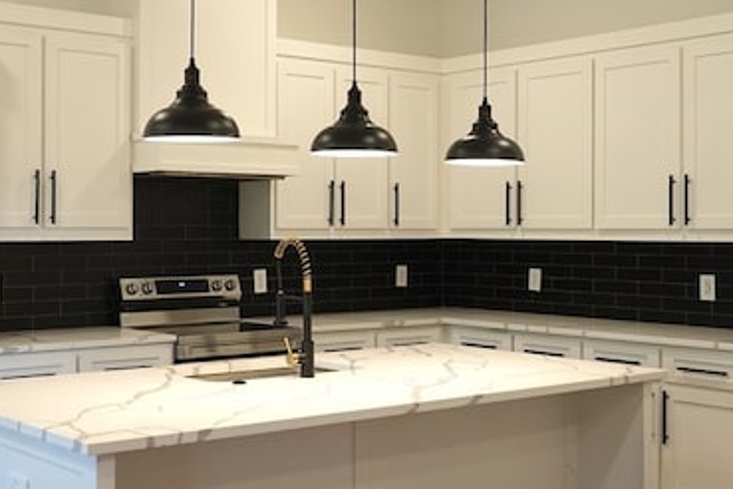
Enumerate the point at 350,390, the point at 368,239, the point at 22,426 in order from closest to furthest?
the point at 22,426, the point at 350,390, the point at 368,239

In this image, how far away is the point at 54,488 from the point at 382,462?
3.76ft

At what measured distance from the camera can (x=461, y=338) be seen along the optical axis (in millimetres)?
6229

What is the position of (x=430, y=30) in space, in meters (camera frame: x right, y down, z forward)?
(0.39, -1.32, 6.96)

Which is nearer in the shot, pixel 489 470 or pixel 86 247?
pixel 489 470

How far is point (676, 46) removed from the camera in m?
5.37

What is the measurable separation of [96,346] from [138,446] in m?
2.27

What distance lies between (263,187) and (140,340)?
4.19ft

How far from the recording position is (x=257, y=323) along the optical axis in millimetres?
5751

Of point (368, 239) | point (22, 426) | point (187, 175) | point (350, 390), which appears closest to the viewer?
point (22, 426)

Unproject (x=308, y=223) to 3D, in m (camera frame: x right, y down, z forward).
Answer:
(-0.31, -0.11, 5.93)

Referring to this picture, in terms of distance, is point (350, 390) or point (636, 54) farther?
point (636, 54)

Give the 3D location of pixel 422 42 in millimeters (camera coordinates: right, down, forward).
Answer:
(338, -1234, 6895)

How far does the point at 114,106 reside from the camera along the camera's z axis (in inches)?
203

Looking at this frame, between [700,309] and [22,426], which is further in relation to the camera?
[700,309]

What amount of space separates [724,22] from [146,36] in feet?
8.66

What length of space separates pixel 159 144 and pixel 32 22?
779mm

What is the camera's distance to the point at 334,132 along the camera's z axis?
12.3ft

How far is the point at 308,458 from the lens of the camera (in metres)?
3.39

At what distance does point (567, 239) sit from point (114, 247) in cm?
232

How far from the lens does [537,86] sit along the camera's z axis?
5.99 metres

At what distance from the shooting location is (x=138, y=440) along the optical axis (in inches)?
104

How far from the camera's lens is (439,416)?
374 cm
